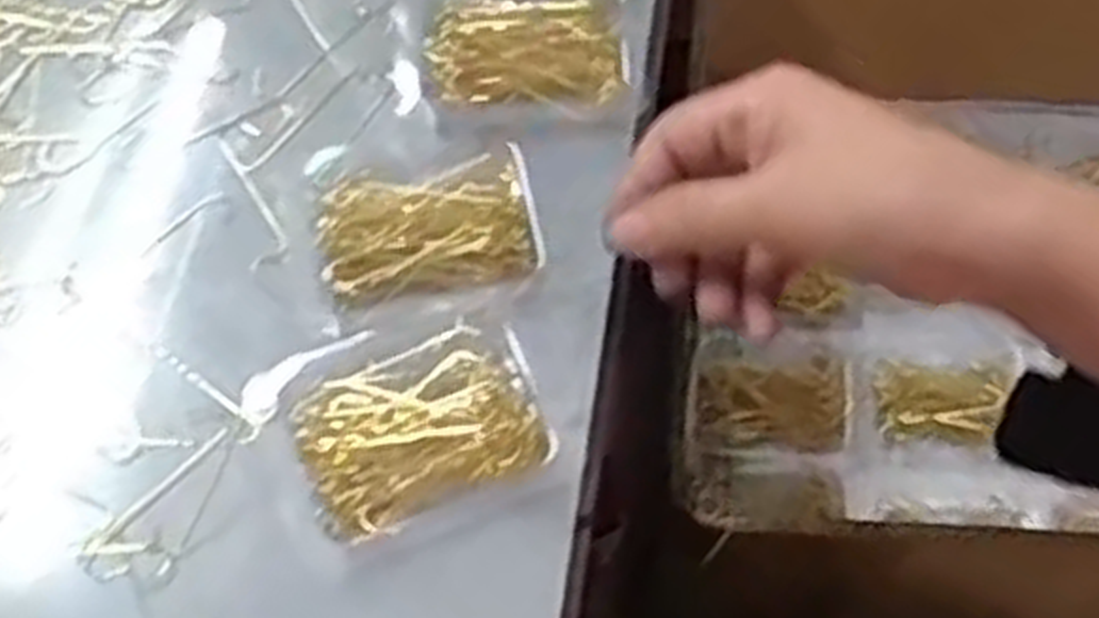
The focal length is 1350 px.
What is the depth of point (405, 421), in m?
0.420
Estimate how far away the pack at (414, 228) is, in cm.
46.4
